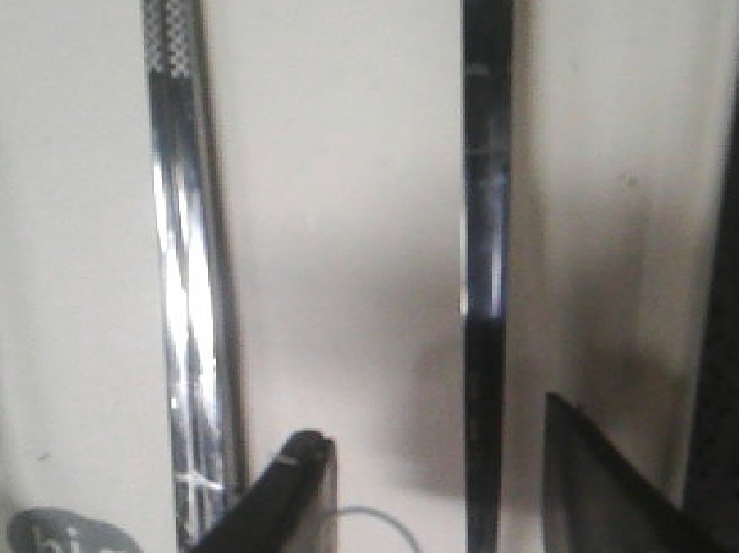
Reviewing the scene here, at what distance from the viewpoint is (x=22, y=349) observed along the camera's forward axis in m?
0.167

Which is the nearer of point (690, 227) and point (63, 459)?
point (690, 227)

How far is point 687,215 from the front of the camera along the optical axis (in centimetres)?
11.8

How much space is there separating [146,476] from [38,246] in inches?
1.88

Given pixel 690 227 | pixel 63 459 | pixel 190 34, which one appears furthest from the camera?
pixel 63 459

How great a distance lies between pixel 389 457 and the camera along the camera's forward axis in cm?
14.6

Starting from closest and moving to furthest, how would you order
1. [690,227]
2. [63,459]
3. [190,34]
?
[690,227] → [190,34] → [63,459]

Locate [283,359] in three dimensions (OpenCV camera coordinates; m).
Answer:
(-0.015, 0.015, 0.149)

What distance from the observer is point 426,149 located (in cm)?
13.1

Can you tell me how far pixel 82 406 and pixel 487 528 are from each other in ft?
0.264

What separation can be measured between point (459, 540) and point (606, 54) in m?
0.084

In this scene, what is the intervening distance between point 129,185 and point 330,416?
54 mm

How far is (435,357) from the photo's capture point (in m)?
0.139

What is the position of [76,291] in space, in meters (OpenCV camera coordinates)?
(-0.054, 0.003, 0.159)

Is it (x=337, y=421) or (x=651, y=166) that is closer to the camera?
(x=651, y=166)

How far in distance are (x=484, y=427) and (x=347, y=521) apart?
1.30 inches

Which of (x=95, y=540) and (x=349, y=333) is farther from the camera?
(x=95, y=540)

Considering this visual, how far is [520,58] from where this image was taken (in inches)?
4.82

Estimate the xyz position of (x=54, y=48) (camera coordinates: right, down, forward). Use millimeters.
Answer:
(-54, -40, 149)

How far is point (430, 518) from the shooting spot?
146mm

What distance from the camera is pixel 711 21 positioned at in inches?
4.36

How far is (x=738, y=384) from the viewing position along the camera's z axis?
12.4 cm

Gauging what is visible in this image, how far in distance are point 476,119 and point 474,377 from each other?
1.66 inches
